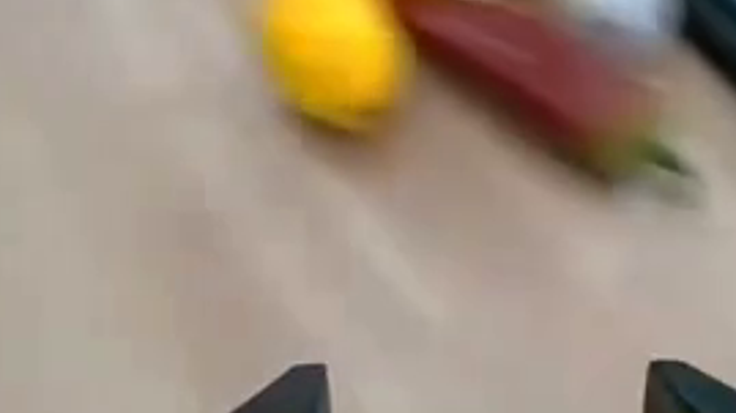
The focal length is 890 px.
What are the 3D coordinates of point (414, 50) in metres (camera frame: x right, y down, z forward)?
(0.019, -0.063, 0.368)

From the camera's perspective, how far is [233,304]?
32.4 centimetres

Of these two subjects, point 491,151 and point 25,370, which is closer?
point 25,370

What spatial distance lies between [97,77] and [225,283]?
0.363 feet

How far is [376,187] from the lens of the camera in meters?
0.34

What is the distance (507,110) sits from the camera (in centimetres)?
35.5

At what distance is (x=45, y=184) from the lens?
0.35 m

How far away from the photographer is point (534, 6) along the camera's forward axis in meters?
0.36

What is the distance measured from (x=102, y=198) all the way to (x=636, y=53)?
8.40 inches

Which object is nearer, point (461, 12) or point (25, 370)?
point (25, 370)

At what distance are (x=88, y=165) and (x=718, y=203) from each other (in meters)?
0.24

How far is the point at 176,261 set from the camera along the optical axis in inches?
13.14

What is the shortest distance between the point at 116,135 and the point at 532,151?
0.17 metres

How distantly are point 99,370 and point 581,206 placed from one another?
187mm

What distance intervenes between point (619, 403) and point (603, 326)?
1.11 inches

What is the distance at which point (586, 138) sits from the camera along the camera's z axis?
32.0 cm

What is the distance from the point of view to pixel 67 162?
0.36 meters

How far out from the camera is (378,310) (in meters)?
0.32

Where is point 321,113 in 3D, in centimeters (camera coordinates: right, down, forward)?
(-1.7, -3.5, 33.9)

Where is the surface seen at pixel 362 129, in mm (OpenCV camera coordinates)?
(-2, -29, 347)
